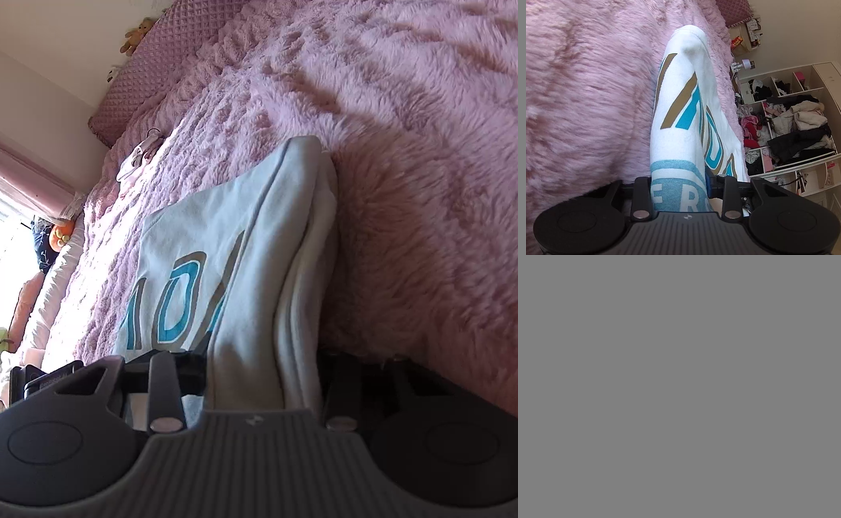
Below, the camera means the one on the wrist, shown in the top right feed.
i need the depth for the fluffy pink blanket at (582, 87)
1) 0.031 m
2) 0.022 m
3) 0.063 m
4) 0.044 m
3

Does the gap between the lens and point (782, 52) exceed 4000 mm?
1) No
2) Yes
1

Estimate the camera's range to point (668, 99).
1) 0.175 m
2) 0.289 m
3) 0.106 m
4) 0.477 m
3

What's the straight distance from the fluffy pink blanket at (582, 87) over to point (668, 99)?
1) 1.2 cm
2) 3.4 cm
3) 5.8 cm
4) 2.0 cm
3

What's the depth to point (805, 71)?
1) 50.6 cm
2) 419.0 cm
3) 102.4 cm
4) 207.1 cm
4

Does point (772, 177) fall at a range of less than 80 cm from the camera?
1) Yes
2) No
2

